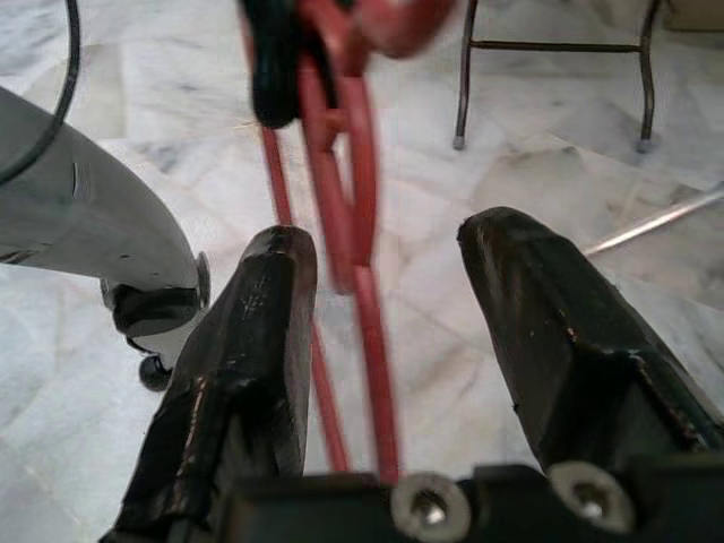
> How far is it from the spot at pixel (16, 390) over to the spot at pixel (413, 274)?
A. 339.0 cm
B. 156.8 cm
C. 33.5 cm
D. 72.5 cm
D
> From the camera's viewpoint, is the spot at pixel (524, 229) closer in than the spot at pixel (609, 494)?
A. No
B. Yes
A
> From where the camera sits, does the spot at pixel (16, 390) lie nearer than the spot at pixel (515, 144)?
A. Yes
B. No
A
> how far away is the spot at pixel (413, 274) from the camera in this shot
A. 91.1 cm
B. 45.8 cm
A
> is the spot at pixel (72, 494) closer than 40 cm to the camera
A. No
B. Yes
A
> Guess how far the spot at pixel (157, 144) is from the lens.
A. 55.9 cm
B. 102.9 cm
B
